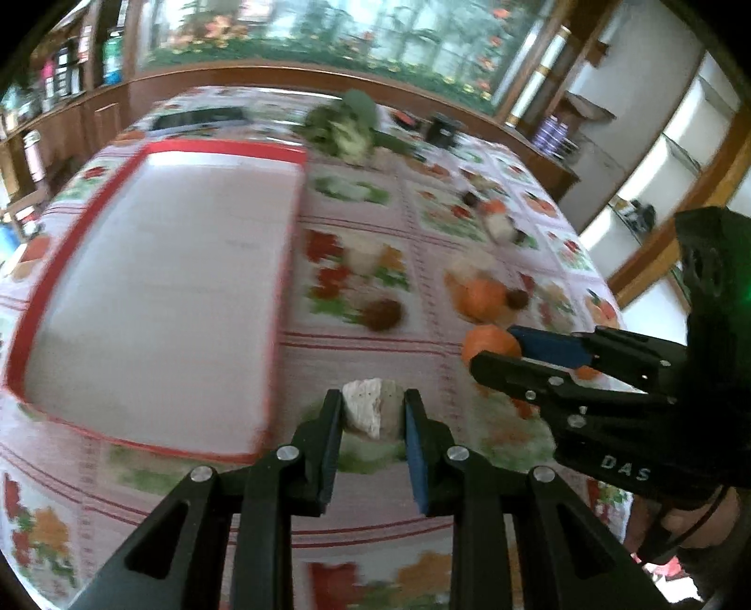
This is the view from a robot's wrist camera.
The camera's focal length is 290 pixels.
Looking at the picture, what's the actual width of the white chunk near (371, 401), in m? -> 0.021
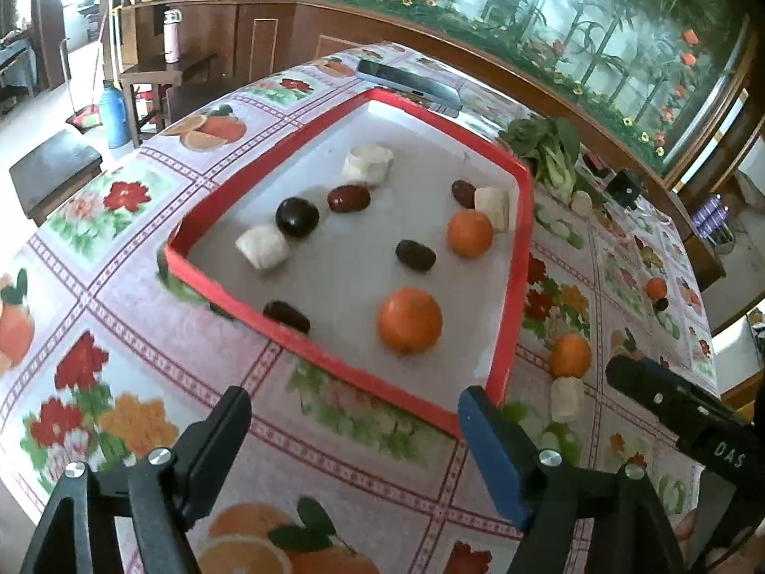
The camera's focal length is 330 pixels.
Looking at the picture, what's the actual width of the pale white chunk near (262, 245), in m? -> 0.024
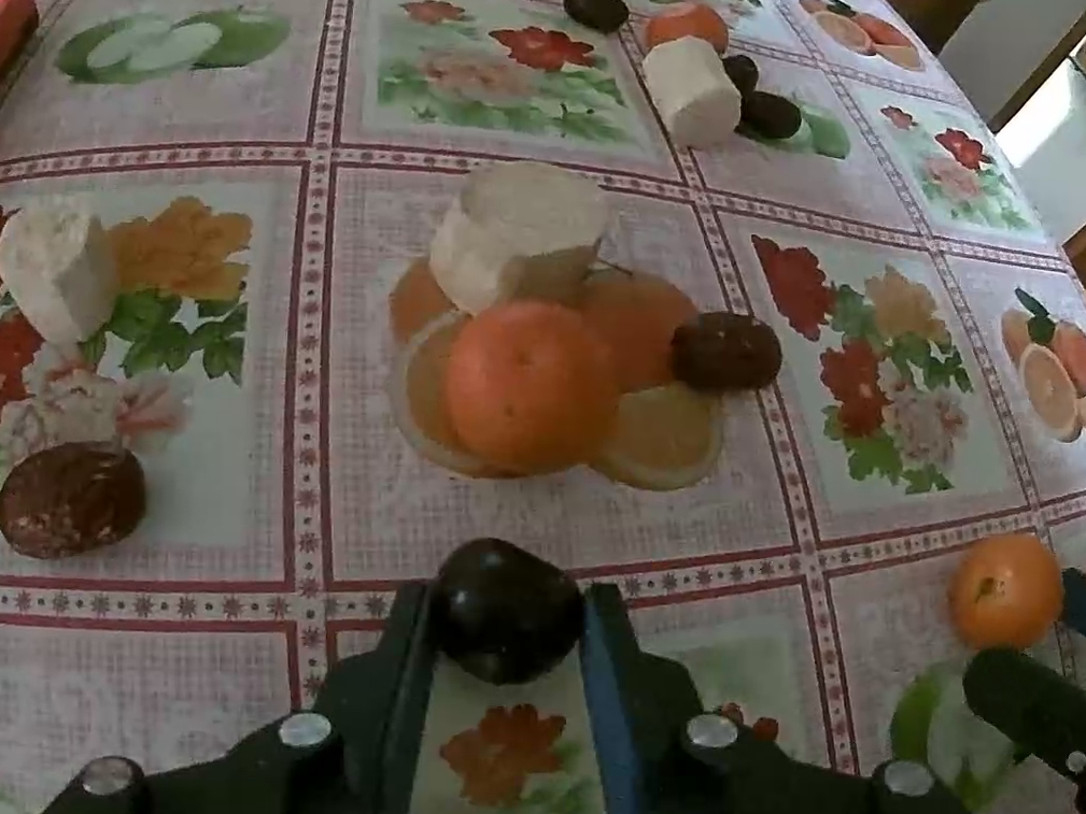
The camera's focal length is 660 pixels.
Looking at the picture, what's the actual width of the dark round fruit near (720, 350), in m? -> 0.020
